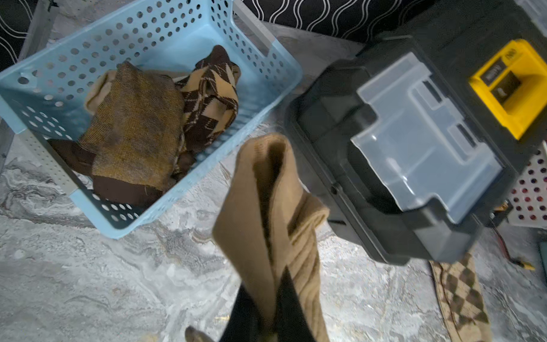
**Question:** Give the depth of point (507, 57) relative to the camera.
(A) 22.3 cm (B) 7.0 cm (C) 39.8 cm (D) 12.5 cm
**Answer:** A

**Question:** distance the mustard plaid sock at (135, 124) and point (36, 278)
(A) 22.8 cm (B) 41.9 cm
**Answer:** A

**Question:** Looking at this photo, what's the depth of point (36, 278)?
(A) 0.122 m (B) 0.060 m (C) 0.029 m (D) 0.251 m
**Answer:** D

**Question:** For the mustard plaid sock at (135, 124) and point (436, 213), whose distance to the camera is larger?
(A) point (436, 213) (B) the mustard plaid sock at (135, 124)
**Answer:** B

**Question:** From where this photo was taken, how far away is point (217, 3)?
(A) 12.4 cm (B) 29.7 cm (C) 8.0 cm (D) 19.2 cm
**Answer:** B

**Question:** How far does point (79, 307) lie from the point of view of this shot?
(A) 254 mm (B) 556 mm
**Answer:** A

